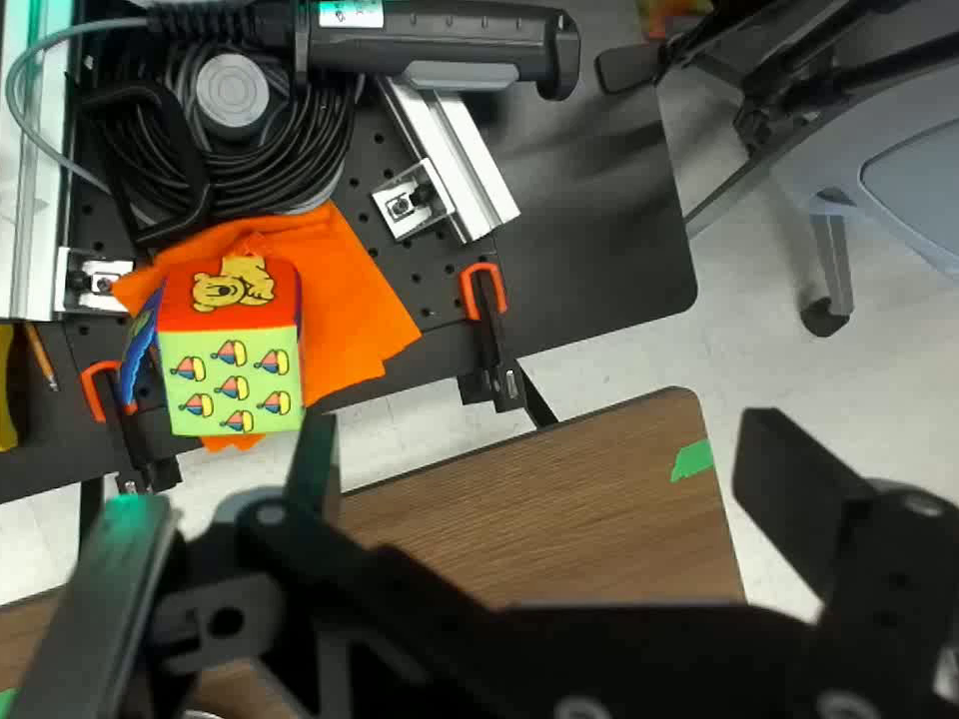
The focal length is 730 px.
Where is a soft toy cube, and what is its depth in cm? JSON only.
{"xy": [230, 308], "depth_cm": 43.0}
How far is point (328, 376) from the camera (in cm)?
53.2
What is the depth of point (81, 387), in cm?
51.0
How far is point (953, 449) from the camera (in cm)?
147.9
